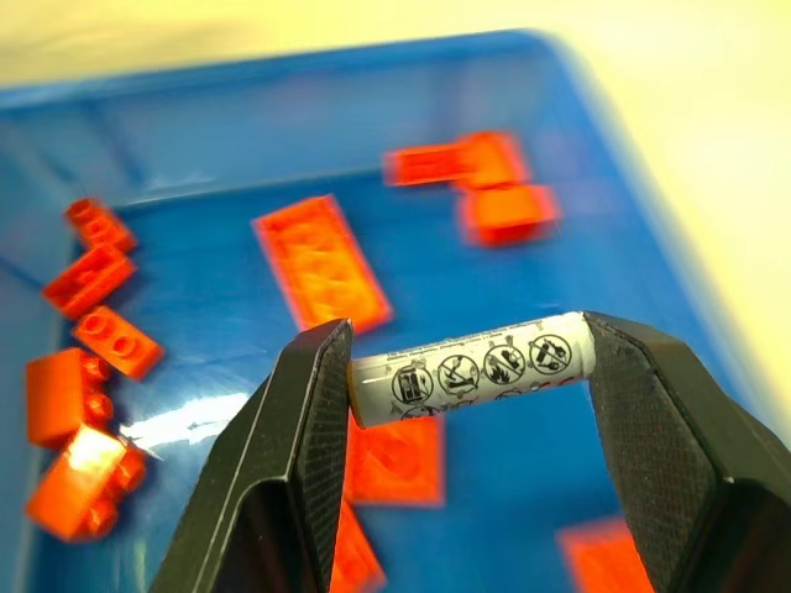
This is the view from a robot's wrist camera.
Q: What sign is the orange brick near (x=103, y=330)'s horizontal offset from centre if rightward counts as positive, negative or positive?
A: negative
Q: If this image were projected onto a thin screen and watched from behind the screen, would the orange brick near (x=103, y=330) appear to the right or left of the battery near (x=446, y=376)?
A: right
